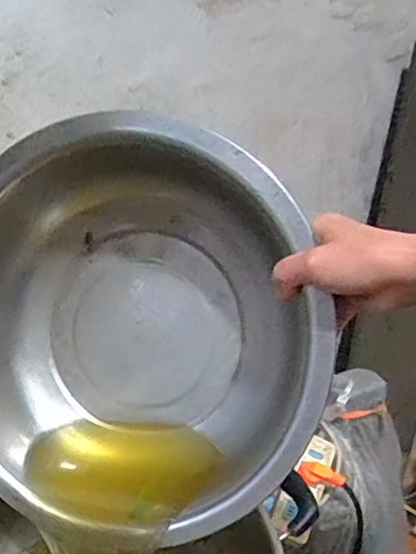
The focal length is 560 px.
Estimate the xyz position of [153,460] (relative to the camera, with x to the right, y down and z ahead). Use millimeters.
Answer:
(-54, 185, 537)

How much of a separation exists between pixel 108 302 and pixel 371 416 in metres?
0.55

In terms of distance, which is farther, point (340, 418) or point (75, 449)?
point (340, 418)

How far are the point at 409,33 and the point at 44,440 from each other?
999mm

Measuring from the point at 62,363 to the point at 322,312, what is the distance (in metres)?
0.29

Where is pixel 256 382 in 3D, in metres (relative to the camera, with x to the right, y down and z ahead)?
(0.044, 0.103, 0.536)

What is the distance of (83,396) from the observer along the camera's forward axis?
58.0 centimetres

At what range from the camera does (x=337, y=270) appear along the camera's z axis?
0.40 metres

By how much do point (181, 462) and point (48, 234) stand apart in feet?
0.84

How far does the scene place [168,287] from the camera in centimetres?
57.3

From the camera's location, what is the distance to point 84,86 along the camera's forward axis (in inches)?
32.91

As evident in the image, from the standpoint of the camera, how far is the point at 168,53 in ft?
3.02

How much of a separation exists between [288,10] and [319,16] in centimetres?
7.0

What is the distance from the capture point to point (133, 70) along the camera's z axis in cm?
88.8

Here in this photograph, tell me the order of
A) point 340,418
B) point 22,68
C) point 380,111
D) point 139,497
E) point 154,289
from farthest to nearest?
point 380,111
point 340,418
point 22,68
point 154,289
point 139,497

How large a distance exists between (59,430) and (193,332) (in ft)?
0.57

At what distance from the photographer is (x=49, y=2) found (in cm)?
78.4

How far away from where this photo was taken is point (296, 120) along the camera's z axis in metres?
1.09

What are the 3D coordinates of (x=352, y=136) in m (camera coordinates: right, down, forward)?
(0.254, -0.239, 1.178)

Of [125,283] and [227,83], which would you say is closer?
[125,283]

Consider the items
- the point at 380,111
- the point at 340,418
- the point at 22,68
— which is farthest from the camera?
the point at 380,111

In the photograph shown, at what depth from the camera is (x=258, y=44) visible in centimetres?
98.0

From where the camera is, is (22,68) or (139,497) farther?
(22,68)
